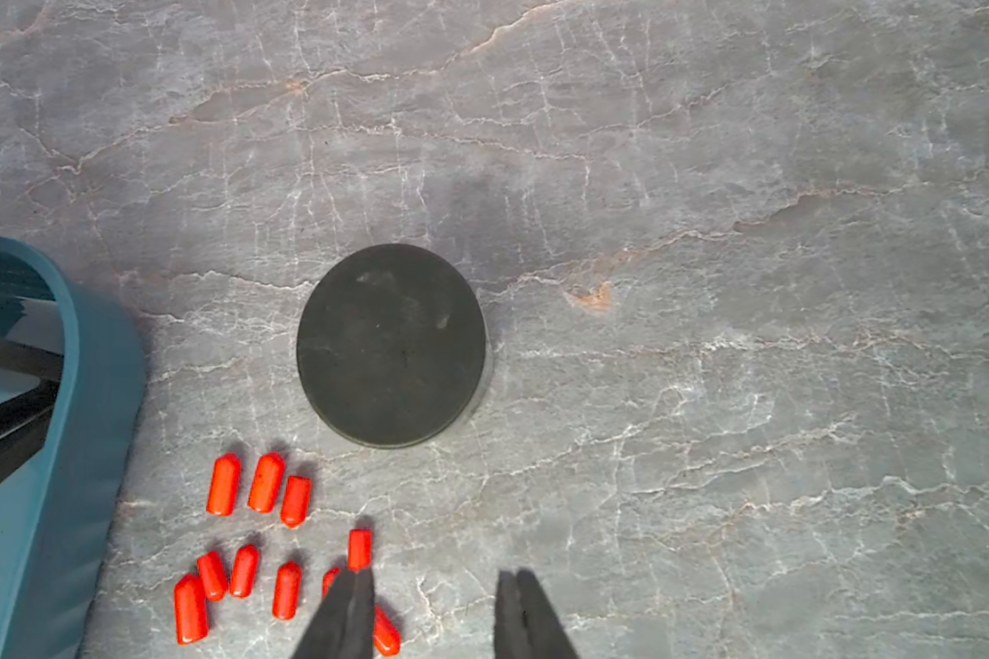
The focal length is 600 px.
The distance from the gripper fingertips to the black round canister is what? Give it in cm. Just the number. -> 11.9
